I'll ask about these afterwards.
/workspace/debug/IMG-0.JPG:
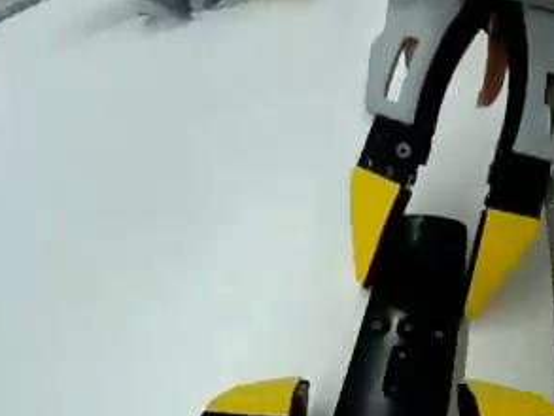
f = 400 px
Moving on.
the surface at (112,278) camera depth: 190 mm
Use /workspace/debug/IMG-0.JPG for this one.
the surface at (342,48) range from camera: 406 mm
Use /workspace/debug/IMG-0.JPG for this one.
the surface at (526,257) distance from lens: 176 mm
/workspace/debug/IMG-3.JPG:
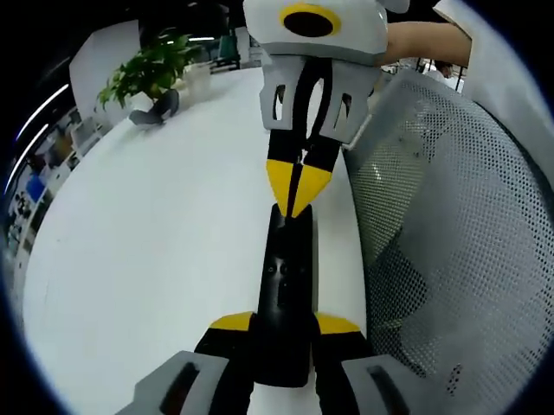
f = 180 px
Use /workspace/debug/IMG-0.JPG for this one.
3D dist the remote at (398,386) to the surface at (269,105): 238 mm
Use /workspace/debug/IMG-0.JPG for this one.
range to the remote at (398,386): 127 mm
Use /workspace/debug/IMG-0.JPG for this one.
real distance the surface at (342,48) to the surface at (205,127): 204 mm
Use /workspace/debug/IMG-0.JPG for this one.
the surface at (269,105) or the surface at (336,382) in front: the surface at (336,382)
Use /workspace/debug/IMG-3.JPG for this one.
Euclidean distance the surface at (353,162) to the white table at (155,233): 268 mm
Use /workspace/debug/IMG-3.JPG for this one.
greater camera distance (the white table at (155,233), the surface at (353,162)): the surface at (353,162)
